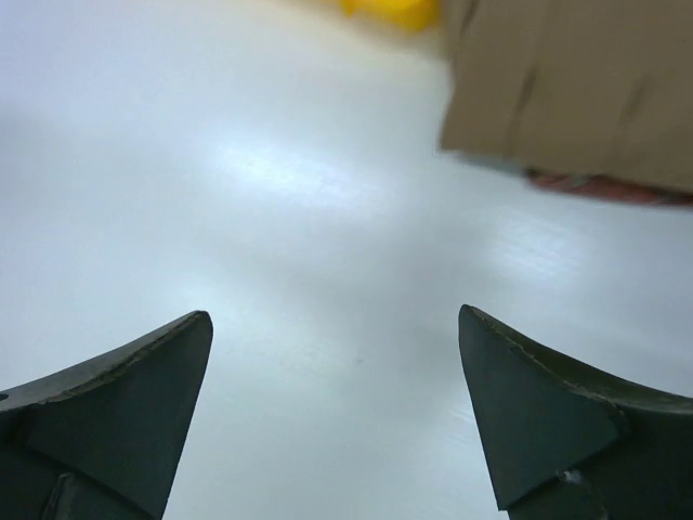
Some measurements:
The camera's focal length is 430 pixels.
Question for the scene: gripper goes 200 millimetres ahead in its facing direction — is the red-and-beige checked skirt at (606, 187) still beyond it? no
Can you see if the red-and-beige checked skirt at (606, 187) is left of the fingertips? no
